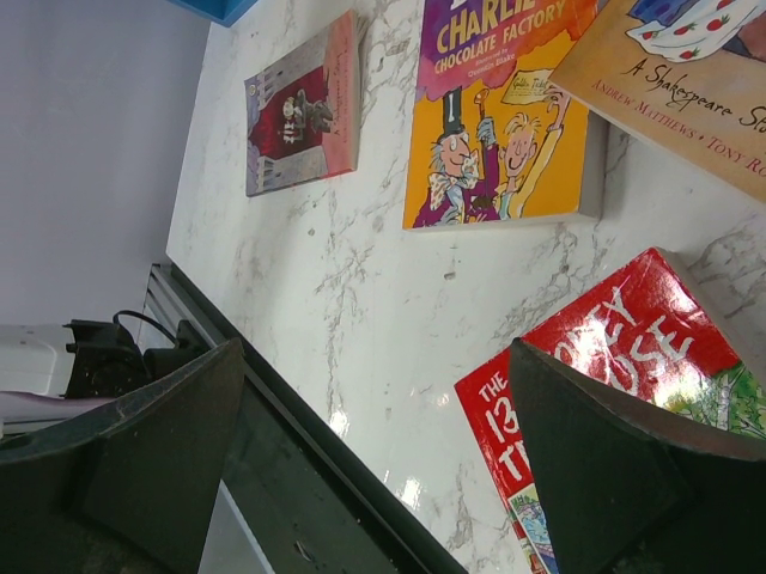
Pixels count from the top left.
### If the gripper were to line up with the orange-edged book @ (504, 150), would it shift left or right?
Right

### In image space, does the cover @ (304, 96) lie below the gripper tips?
No

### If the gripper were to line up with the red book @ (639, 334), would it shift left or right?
Right

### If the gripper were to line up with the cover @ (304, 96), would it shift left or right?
Left

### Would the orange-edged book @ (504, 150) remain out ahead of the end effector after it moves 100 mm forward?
Yes

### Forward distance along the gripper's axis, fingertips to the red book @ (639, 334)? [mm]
26 mm

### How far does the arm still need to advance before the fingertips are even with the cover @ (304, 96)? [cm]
33.6 cm

